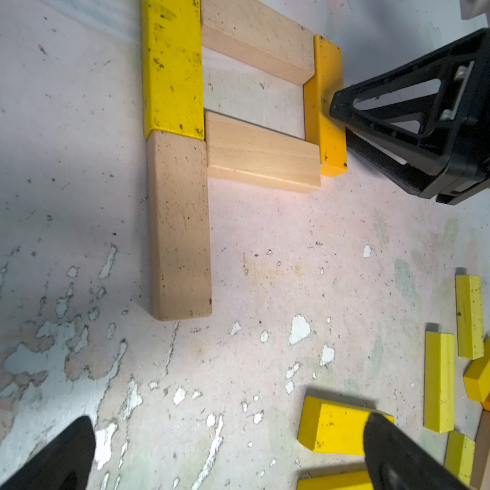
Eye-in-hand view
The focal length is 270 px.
- the move, not forward, that aims the claw at the tan plank at column 181, row 297, in centimetres?
- 2.4 cm left, 1.1 cm up.
- the move, not forward, that aims the claw at the yellow block at column 170, row 17, in centimetres?
- 3.0 cm left, 13.0 cm up.
- Would the gripper still be short of the yellow plank at column 467, row 283 after advancing 38 cm in the direction it points?
- No.
- Horizontal alignment with the yellow plank at column 467, row 283 requires moving which way, left or right?
- Right.
